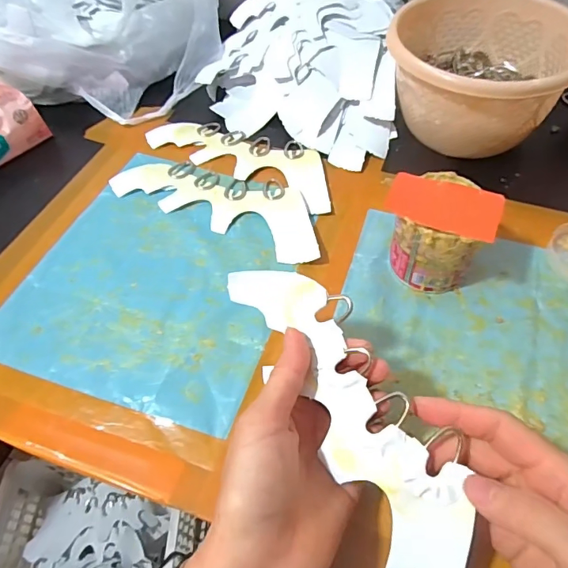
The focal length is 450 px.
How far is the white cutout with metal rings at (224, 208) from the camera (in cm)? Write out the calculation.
Endpoints: (117, 174), (319, 257)
Physical size ~ 21.2 cm
Size in pixels = sqrt((319 - 117)**2 + (257 - 174)**2) = 218 px
Depth = focal length * physical size / size in pixels = 450 * 21.2 / 218 = 43.8 cm
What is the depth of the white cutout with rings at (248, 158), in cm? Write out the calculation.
Endpoints: (145, 134), (331, 210)
Physical size ~ 21.2 cm
Size in pixels = sqrt((331 - 145)**2 + (210 - 134)**2) = 201 px
Depth = focal length * physical size / size in pixels = 450 * 21.2 / 201 = 47.5 cm
